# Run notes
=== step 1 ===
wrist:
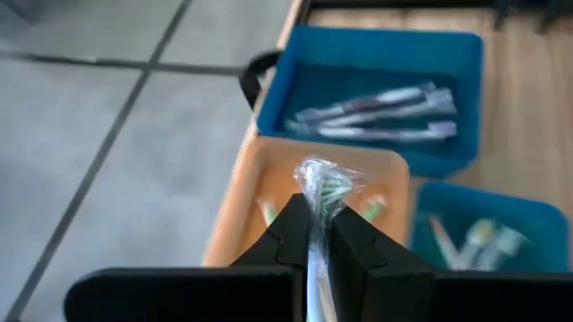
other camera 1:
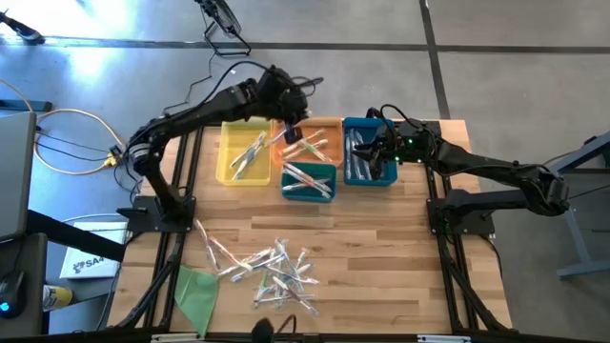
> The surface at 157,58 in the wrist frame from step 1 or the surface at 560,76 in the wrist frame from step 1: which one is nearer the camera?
The surface at 560,76 in the wrist frame from step 1.
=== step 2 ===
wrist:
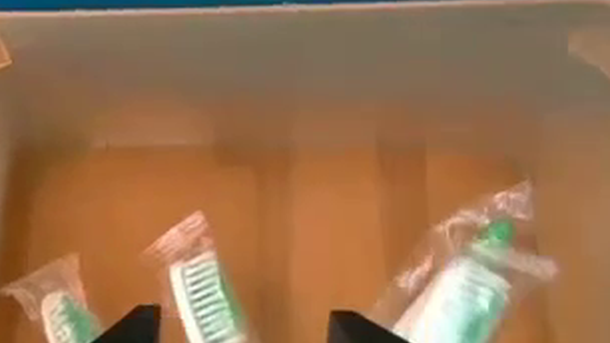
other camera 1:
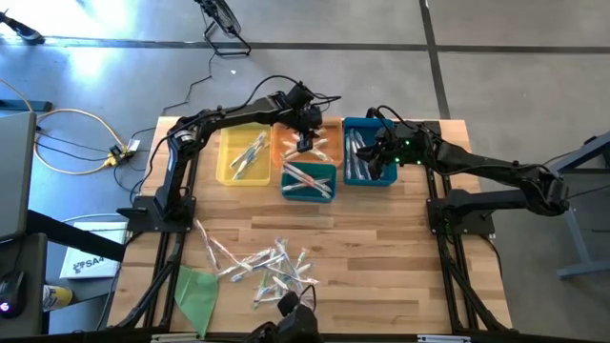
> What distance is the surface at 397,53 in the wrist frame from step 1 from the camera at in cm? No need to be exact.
About 41 cm.
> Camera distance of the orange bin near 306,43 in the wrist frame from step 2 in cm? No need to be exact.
Somewhere near 18 cm.
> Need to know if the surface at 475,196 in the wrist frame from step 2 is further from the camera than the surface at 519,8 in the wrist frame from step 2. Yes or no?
Yes
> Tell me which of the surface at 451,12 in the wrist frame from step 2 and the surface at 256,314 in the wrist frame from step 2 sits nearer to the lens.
It's the surface at 451,12 in the wrist frame from step 2.
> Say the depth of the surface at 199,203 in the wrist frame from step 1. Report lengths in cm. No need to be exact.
Maybe 138 cm.
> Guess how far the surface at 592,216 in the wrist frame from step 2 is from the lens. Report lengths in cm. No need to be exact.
It's 19 cm away.
